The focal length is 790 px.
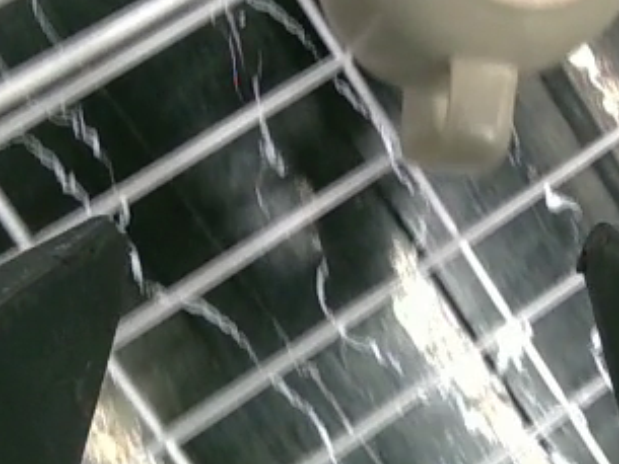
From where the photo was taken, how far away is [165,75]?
0.744ft

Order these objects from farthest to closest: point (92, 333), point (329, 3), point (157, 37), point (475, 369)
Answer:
point (475, 369)
point (157, 37)
point (329, 3)
point (92, 333)

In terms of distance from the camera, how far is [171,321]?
235 mm

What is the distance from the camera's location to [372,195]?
9.35 inches

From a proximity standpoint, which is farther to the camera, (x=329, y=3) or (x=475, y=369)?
(x=475, y=369)

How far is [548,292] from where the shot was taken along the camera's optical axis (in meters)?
0.248

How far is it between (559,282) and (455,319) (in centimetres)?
3.5

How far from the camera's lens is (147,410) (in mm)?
237

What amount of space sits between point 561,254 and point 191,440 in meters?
0.125

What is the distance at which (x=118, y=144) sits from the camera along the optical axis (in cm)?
22.8

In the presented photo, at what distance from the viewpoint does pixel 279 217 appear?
0.235 metres

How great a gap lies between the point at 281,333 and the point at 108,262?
104 mm

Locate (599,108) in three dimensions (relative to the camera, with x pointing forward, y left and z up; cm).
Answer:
(24.3, -9.2, 3.9)

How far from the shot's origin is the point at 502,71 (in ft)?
0.480

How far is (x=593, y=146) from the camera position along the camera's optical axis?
244mm

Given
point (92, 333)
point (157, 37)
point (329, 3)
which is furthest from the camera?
point (157, 37)

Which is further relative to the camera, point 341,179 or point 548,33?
point 341,179

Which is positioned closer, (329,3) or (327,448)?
(329,3)

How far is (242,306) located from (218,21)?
0.083m

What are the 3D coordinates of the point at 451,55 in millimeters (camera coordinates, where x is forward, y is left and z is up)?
(146, -27, 34)

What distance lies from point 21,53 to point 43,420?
0.136m

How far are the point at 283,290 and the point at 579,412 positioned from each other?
0.103 meters

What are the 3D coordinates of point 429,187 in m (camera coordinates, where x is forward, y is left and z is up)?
(0.238, -0.036, 0.014)
